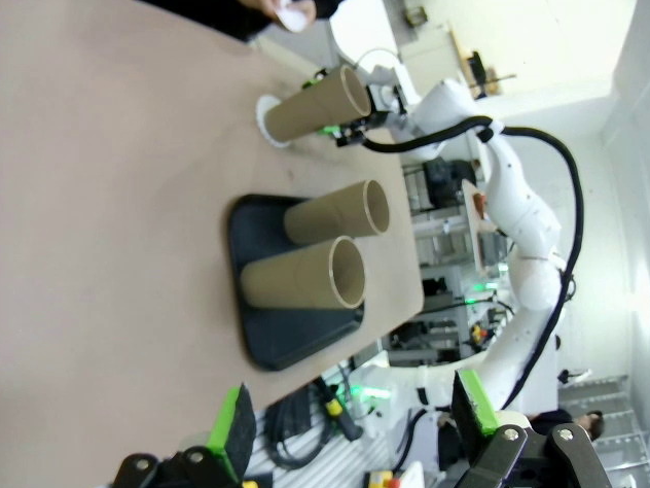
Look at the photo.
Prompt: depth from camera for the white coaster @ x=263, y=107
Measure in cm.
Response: 61.5cm

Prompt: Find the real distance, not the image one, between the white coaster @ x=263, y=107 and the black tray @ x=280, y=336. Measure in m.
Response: 0.382m

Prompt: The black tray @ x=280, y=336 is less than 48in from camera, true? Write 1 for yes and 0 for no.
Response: 1

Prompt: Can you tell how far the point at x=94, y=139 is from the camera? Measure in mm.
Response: 350mm

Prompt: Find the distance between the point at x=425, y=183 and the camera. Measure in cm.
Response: 371.7cm

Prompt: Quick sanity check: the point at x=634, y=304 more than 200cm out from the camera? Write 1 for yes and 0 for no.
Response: 1

